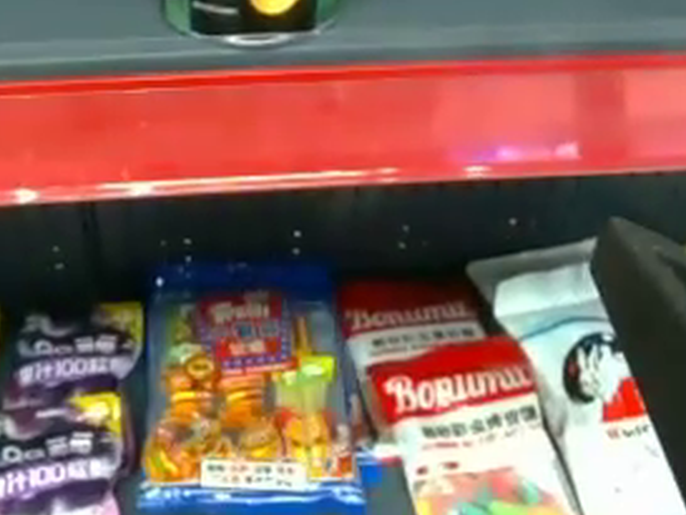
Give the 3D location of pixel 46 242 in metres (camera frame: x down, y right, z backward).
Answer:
(-0.012, -0.254, -0.683)

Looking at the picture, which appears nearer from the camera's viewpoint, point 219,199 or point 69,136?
point 69,136

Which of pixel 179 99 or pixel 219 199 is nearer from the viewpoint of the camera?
pixel 179 99

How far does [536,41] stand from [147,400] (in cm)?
45.7

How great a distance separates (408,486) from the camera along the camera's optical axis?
62.5cm

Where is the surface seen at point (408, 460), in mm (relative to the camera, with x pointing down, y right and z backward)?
(152, 46, -626)

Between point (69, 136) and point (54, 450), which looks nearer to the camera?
point (69, 136)

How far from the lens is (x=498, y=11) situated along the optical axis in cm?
30.2

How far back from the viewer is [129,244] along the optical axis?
0.701m

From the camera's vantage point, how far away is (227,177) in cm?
28.1

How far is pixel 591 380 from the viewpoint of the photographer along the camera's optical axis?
672 millimetres

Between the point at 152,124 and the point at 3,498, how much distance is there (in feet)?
1.346

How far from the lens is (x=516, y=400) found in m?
0.645

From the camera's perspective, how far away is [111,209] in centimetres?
67.8

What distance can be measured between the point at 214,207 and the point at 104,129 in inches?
16.92

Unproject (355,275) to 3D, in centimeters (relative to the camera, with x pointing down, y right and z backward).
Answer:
(1.7, 0.9, -77.1)

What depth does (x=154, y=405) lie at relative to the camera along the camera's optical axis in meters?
0.617

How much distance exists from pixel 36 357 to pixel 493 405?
1.199 feet

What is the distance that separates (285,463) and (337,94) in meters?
0.381

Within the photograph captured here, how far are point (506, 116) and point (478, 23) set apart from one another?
0.033 metres

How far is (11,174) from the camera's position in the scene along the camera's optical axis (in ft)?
0.876
